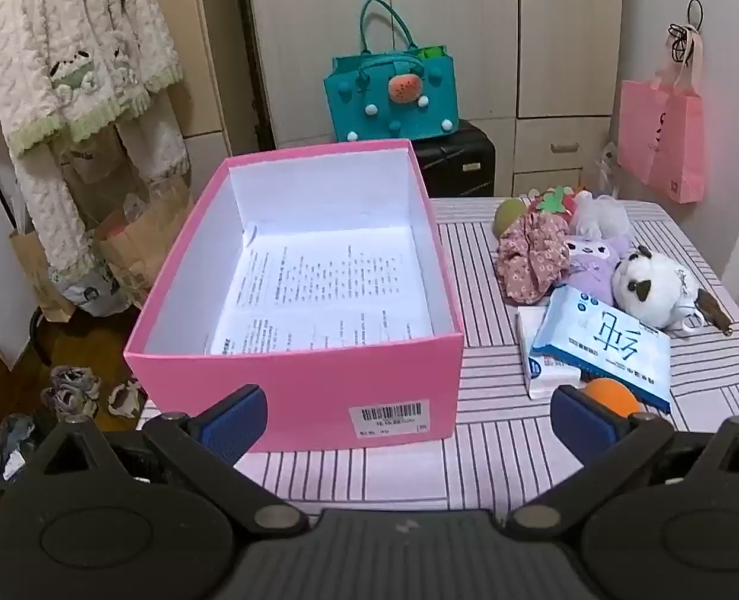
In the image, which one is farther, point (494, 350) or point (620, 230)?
point (620, 230)

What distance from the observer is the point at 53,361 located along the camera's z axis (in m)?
1.259

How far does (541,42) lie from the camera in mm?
993

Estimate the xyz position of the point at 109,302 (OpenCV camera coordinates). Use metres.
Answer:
(-0.775, 0.012, 1.154)

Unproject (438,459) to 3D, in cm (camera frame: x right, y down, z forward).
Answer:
(4.5, 10.8, 28.3)

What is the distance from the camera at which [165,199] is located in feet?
3.552

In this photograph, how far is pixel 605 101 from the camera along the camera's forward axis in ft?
3.664

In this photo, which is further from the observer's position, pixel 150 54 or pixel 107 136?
pixel 107 136

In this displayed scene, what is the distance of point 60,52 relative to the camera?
623 mm

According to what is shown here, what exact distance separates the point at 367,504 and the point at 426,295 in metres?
0.197

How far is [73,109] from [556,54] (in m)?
1.215

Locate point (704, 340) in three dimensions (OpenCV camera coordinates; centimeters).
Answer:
(31.0, 4.0, 32.5)

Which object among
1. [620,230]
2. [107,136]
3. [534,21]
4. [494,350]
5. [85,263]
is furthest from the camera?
[107,136]

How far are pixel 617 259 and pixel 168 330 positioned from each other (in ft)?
1.295

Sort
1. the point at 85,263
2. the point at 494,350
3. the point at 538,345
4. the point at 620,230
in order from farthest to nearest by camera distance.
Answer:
the point at 85,263
the point at 620,230
the point at 494,350
the point at 538,345

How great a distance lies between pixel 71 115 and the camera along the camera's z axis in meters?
0.702

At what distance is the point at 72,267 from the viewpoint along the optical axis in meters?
0.834

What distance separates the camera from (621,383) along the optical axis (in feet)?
0.903

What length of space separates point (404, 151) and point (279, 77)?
29.94 inches

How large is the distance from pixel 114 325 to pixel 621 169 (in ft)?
5.674

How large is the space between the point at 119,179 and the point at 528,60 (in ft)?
4.175

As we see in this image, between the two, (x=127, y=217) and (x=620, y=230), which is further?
(x=127, y=217)

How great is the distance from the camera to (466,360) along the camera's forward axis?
34.8 centimetres
